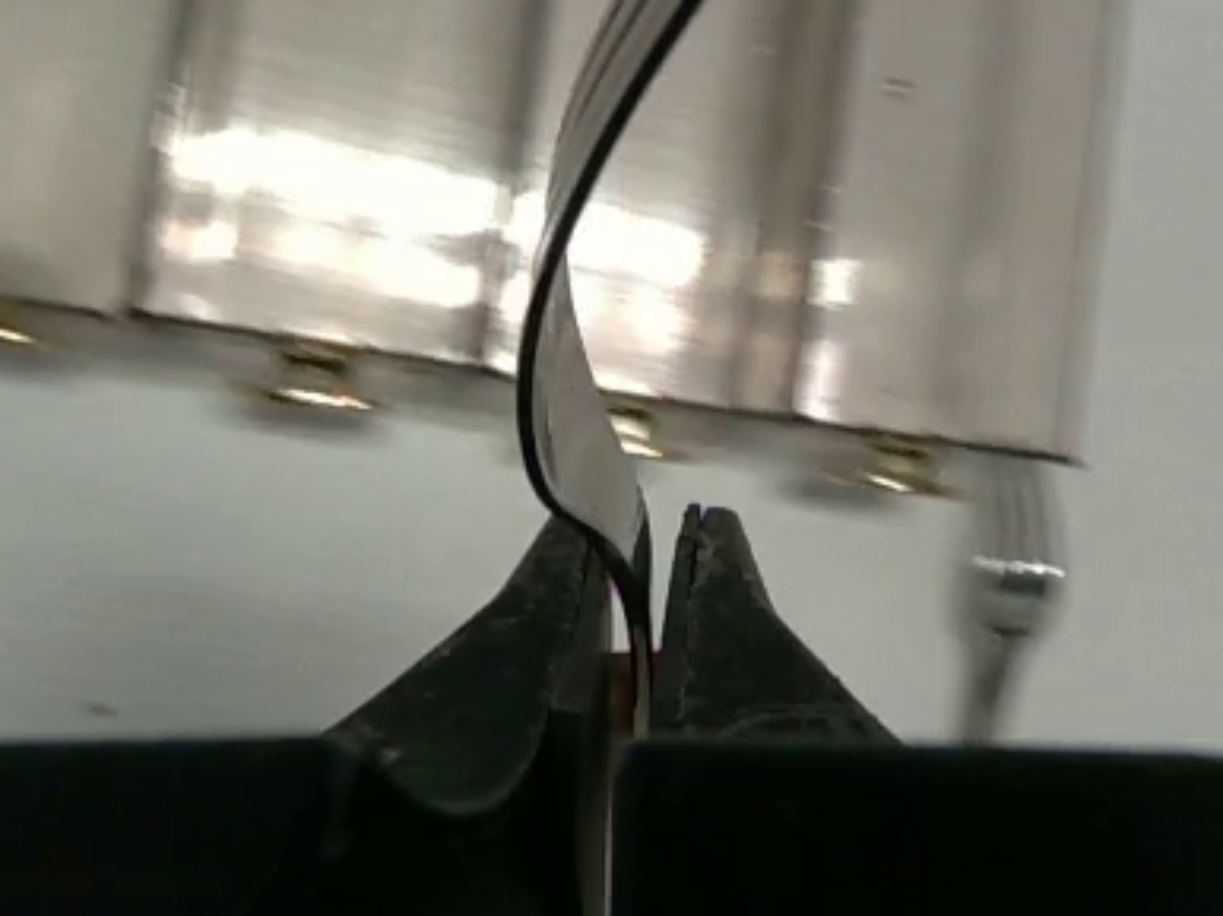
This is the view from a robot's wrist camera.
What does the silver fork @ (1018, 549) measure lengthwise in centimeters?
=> 7.3 centimeters
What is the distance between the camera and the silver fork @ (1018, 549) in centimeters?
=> 39.7 centimeters
